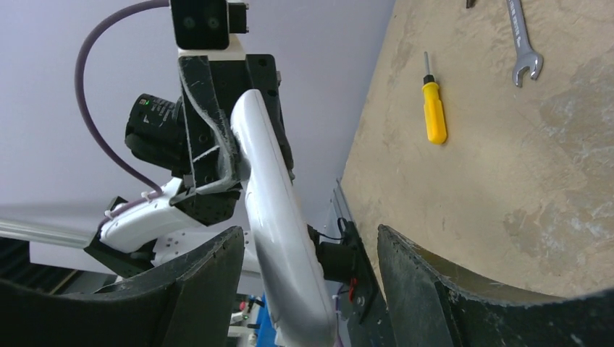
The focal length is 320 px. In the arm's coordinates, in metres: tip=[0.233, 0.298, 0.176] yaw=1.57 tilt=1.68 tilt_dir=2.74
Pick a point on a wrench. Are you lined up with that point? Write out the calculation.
Wrench: at (529, 59)
Spot straight below the gripper: (308, 233)
Error right in the image: about 0.114 m
Error up in the image: about 0.126 m
Image right, in the arm's axes = (cos(yaw), sin(yaw)) = (cos(1.57), sin(1.57)) = (0.001, 1.000)
Image up, in the arm's axes = (-sin(yaw), cos(yaw)) = (-1.000, 0.001)
Move = error right * image right + error up * image up = 0.114 * (0.001, 1.000) + 0.126 * (-1.000, 0.001) = (-0.126, 0.114) m
Goal = tip + move = (0.233, 0.298) + (-0.126, 0.114) = (0.107, 0.412) m
Distance to move = sqrt((-0.126)^2 + 0.114^2) = 0.170 m
Lined up (within 0.02 m)? 0.170 >= 0.02, so no
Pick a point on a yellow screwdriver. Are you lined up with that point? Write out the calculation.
Yellow screwdriver: at (434, 108)
Spot straight below the gripper: (308, 233)
Error right in the image: about 0.052 m
Error up in the image: about 0.225 m
Image right, in the arm's axes = (cos(yaw), sin(yaw)) = (cos(1.57), sin(1.57)) = (0.001, 1.000)
Image up, in the arm's axes = (-sin(yaw), cos(yaw)) = (-1.000, 0.001)
Move = error right * image right + error up * image up = 0.052 * (0.001, 1.000) + 0.225 * (-1.000, 0.001) = (-0.225, 0.052) m
Goal = tip + move = (0.233, 0.298) + (-0.225, 0.052) = (0.008, 0.350) m
Distance to move = sqrt((-0.225)^2 + 0.052^2) = 0.231 m
Lined up (within 0.02 m)? 0.231 >= 0.02, so no
